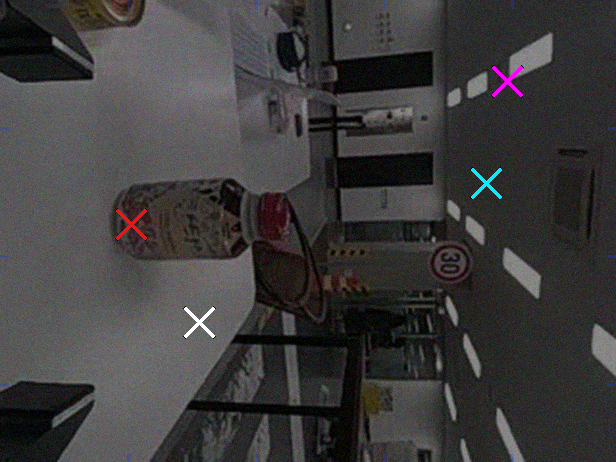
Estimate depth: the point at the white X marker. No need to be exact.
Looking through the camera, the point at the white X marker is about 0.5 m away.
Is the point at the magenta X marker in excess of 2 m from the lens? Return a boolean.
True
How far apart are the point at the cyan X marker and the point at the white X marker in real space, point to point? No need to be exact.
The segment joining the point at the cyan X marker and the point at the white X marker has a length of 6.5 m.
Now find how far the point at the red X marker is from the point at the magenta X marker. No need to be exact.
The 3D distance between the point at the magenta X marker and the point at the red X marker comes to 5.9 m.
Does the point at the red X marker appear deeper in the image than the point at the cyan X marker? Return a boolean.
False
